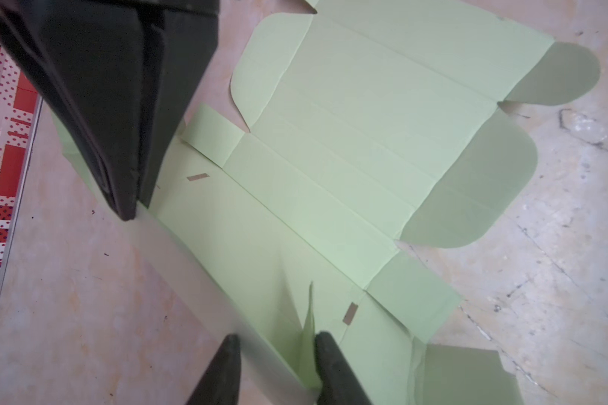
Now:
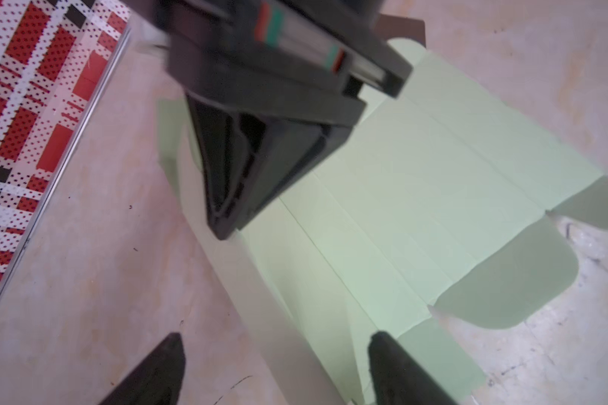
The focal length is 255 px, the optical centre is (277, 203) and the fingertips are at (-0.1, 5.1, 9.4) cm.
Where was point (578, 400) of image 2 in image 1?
[597, 305]
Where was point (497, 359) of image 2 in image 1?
[500, 280]
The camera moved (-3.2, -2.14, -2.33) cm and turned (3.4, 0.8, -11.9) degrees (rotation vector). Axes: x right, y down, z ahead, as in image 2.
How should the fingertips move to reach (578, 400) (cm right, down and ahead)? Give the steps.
In image 1: (597, 305)
Lens distortion: small, but non-square pixels can throw off triangulation
Depth ≈ 16.2 cm
Right of the camera ≈ 19.2 cm
Down from the camera ≈ 11.8 cm
From the fingertips = (right, down, depth) − fingertips = (19.2, 11.8, 16.2) − (-0.1, 5.1, 9.4) = (19.3, 6.7, 6.8) cm
Between the fingers? no
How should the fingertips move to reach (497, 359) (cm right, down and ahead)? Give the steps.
In image 1: (500, 280)
Lens distortion: small
Corrected for the turn = (500, 280) rotated by (-3.4, -0.8, 11.9) degrees = (477, 341)
Disparity in x = 477 − 497 = -20 px
Pixels from centre = 477 − 277 = 200 px
Depth = (focal length × move right − pixels from centre × move ahead) ÷ disparity = (255 × (-3.2) − 200 × (-2.33)) ÷ (-20) = (-816 − (-466)) ÷ (-20) = -350 ÷ (-20) = 17.5 cm
Right of the camera ≈ 15.1 cm
Down from the camera ≈ 10.1 cm
From the fingertips = (right, down, depth) − fingertips = (15.1, 10.1, 17.5) − (-0.1, 5.1, 9.4) = (15.2, 5.0, 8.1) cm
Between the fingers? no
